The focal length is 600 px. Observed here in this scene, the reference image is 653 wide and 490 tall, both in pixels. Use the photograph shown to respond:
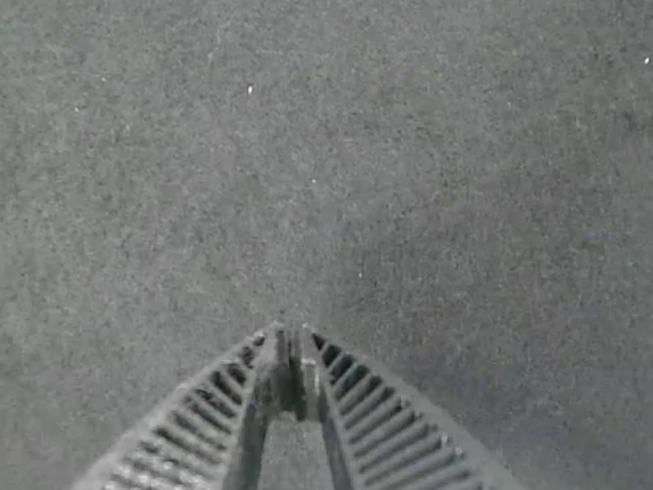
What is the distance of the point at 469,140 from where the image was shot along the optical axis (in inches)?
6.31

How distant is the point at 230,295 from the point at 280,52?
0.068 metres

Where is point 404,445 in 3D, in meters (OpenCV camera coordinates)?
(0.012, 0.032, 0.094)

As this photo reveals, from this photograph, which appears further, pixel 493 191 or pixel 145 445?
pixel 493 191

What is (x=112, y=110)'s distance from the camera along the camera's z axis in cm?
16.8

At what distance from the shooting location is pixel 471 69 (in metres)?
0.164

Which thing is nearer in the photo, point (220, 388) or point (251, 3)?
point (220, 388)

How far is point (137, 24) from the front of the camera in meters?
0.172

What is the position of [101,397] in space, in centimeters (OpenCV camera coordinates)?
(-5.8, 3.9, 15.6)

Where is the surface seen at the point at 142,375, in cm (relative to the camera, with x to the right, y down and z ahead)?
(-4.7, 3.4, 15.6)

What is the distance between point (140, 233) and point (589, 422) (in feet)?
0.410

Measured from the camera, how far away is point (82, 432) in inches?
6.09

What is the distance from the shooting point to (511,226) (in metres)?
0.156

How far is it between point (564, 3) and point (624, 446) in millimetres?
117

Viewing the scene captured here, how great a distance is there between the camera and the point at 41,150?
6.60 inches

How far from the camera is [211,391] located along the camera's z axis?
105 millimetres

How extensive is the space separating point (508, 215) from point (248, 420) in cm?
8.9

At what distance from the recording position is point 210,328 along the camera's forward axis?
15.7 centimetres

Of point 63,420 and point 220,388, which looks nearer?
point 220,388

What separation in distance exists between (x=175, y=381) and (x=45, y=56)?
0.097m
